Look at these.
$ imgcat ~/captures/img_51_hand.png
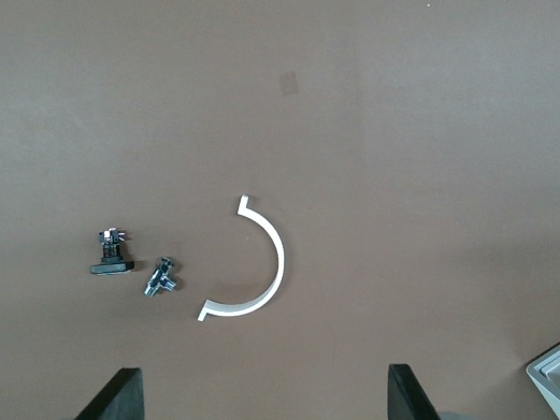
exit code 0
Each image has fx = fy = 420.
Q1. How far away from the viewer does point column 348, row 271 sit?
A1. roughly 24.1 inches

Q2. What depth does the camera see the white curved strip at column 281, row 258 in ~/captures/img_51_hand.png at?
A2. roughly 23.6 inches

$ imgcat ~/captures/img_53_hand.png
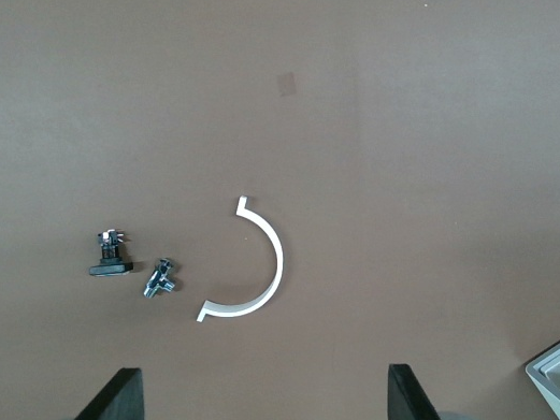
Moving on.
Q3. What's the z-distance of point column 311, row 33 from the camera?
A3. roughly 22.2 inches

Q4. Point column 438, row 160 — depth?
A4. roughly 23.1 inches

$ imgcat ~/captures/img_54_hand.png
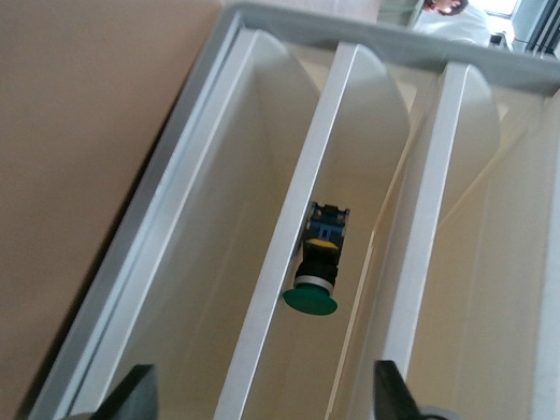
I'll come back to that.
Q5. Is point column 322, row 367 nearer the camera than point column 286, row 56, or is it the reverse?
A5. point column 286, row 56

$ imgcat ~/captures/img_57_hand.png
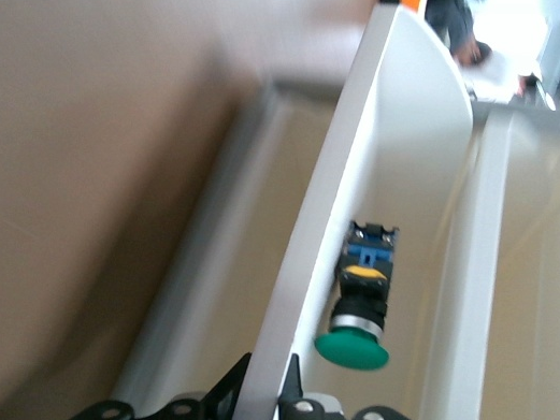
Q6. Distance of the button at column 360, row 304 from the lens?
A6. roughly 7.8 inches

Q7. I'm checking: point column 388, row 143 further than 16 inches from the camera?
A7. no

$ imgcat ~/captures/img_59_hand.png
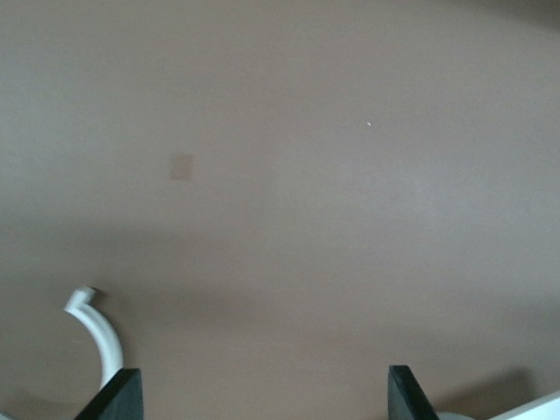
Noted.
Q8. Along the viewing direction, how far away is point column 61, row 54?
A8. roughly 17.9 inches

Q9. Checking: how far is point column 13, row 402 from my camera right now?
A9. roughly 18.1 inches

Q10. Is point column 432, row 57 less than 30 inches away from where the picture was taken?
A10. yes

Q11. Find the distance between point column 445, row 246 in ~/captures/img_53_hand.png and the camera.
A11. roughly 23.9 inches

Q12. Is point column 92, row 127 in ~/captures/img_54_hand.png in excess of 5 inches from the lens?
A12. yes

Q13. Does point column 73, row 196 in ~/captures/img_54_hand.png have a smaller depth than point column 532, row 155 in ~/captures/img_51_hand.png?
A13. yes

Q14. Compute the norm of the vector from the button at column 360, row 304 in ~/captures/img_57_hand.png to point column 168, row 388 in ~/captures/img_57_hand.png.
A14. roughly 4.0 inches

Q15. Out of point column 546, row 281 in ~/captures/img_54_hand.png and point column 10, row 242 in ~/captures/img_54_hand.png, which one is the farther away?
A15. point column 546, row 281 in ~/captures/img_54_hand.png

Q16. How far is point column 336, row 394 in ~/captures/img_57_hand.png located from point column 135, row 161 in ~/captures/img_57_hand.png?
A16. roughly 6.6 inches

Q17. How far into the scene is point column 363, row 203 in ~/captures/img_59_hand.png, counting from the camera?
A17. roughly 18.7 inches

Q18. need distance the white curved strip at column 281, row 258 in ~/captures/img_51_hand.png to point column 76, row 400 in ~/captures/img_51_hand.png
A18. roughly 15.5 inches

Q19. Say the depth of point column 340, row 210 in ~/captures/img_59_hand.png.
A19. roughly 18.7 inches

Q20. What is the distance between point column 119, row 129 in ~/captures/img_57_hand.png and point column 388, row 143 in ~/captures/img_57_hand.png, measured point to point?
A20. roughly 6.1 inches

